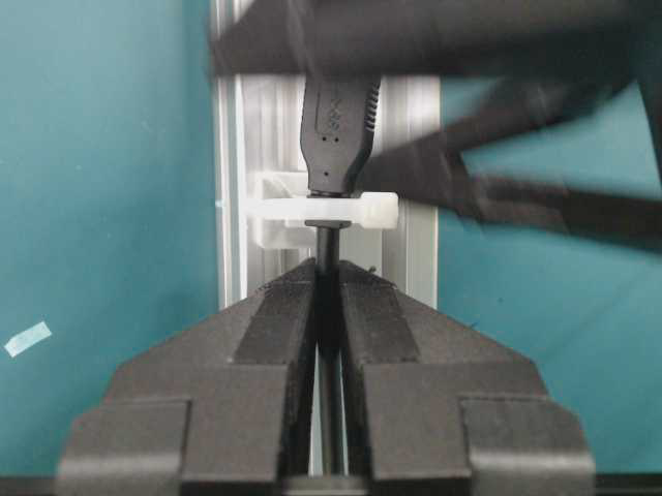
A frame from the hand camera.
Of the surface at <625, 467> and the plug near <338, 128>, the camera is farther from the surface at <625, 467>.
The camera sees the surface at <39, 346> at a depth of 184 mm.
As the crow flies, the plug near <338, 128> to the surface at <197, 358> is 79 mm.
